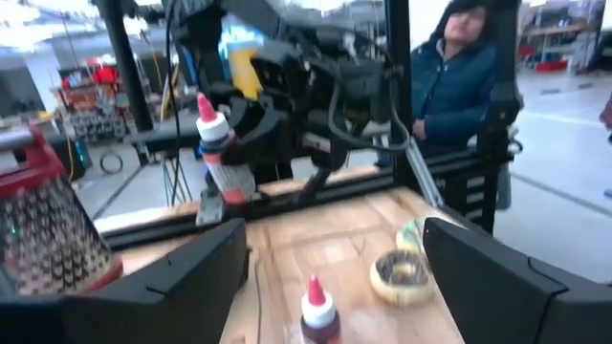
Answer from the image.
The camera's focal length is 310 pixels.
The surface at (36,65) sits 4.1 m from the camera.
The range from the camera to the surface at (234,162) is 0.3 m.
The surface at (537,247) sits 1.6 m from the camera.
